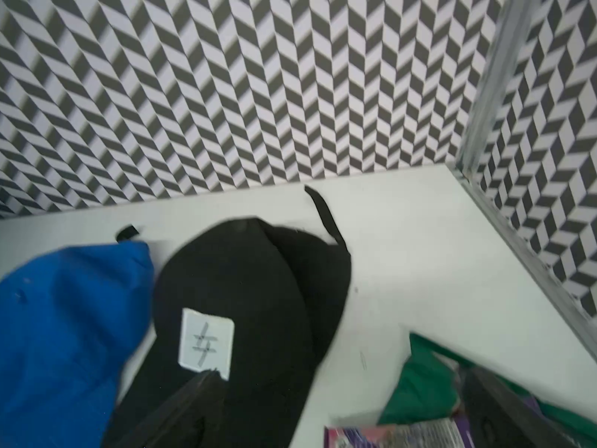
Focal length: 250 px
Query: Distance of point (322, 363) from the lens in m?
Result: Roughly 0.25 m
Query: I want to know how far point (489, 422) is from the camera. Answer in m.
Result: Roughly 0.07 m
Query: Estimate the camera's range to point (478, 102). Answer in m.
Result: Roughly 0.41 m
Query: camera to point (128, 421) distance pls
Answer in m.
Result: Roughly 0.24 m
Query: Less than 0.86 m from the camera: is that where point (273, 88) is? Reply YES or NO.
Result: YES
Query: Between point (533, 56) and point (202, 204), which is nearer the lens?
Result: Point (533, 56)
